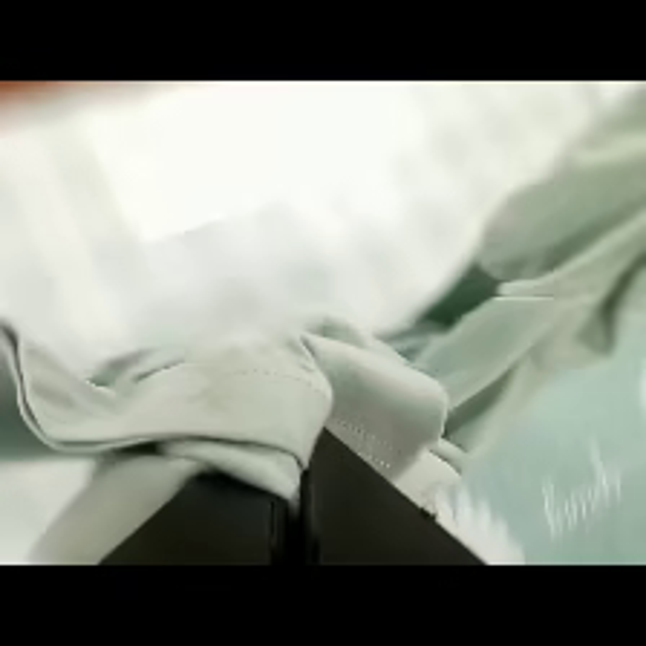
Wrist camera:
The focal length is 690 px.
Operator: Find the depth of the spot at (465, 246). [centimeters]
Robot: The spot at (465, 246) sits about 71.7 cm away.
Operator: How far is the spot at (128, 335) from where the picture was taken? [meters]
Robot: Around 0.587 m.
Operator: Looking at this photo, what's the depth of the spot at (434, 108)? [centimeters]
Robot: I'd estimate 78.2 cm.
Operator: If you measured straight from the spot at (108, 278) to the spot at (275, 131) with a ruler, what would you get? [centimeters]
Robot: Straight line: 23.8 cm.
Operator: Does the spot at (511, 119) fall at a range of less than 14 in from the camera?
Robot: no
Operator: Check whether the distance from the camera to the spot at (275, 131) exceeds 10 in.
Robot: yes
